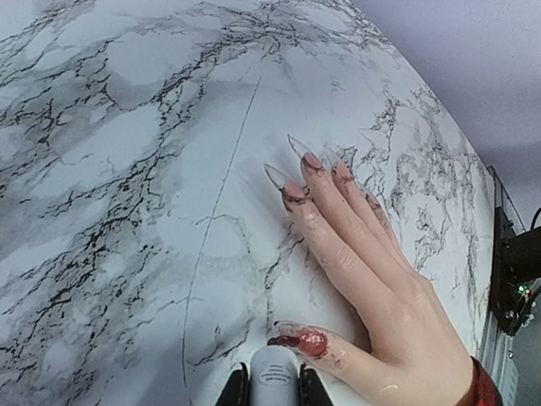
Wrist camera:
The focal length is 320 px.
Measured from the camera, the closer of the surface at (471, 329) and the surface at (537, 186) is the surface at (471, 329).
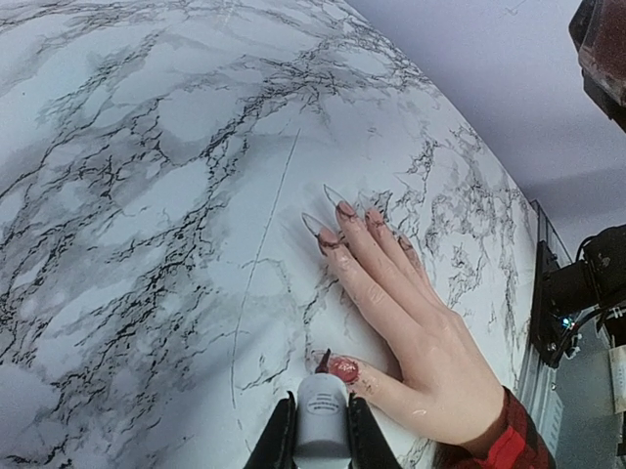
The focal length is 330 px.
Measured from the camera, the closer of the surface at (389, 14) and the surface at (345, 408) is the surface at (345, 408).
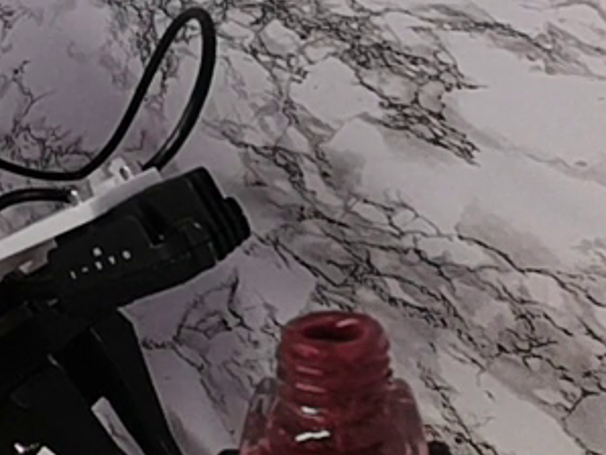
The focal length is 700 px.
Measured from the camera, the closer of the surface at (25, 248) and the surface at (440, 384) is the surface at (25, 248).
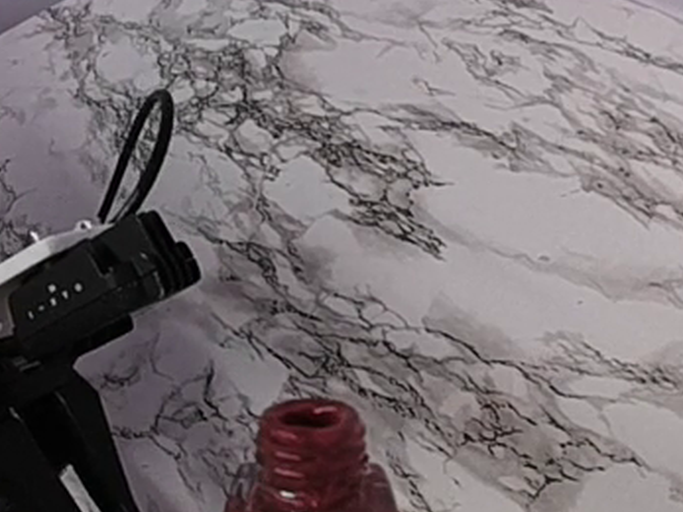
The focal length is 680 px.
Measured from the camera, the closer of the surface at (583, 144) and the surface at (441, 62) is the surface at (583, 144).
